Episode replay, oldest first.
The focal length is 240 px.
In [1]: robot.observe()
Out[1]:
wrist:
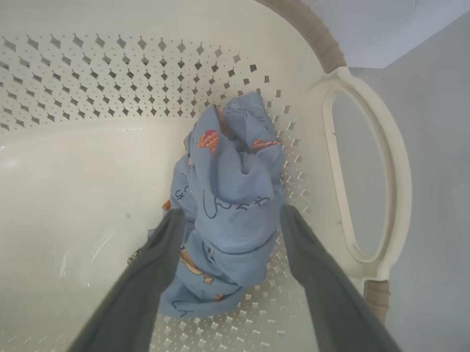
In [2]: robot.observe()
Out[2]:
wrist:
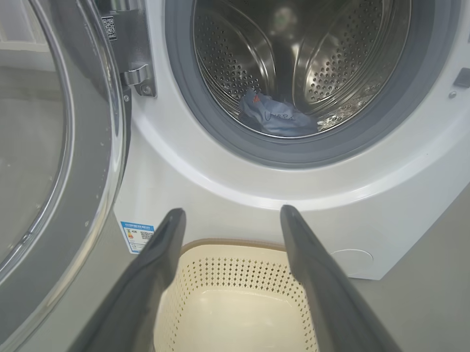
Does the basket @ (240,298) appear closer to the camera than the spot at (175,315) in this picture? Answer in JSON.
{"estimate": false}

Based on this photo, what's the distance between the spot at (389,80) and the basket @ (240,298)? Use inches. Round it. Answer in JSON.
{"estimate_in": 19}

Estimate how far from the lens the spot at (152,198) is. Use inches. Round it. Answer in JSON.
{"estimate_in": 16}

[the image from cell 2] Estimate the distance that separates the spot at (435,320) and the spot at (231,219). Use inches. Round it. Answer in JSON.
{"estimate_in": 19}

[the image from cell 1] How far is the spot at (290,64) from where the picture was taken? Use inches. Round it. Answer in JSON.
{"estimate_in": 5}

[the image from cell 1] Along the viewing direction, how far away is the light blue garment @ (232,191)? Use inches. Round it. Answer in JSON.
{"estimate_in": 5}

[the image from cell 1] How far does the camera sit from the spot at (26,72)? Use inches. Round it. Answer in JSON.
{"estimate_in": 7}

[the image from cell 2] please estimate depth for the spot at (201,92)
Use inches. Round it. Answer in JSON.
{"estimate_in": 12}

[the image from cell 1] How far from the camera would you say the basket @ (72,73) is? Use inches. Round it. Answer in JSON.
{"estimate_in": 7}

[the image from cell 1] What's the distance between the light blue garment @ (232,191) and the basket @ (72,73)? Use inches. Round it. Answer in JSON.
{"estimate_in": 6}

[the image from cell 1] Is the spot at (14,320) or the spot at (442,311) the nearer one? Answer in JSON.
{"estimate": "spot at (14,320)"}

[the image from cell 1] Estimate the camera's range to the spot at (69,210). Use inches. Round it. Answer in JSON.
{"estimate_in": 9}

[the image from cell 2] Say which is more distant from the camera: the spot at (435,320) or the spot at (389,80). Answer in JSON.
{"estimate": "spot at (435,320)"}

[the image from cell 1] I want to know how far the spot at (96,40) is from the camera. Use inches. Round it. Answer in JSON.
{"estimate_in": 6}

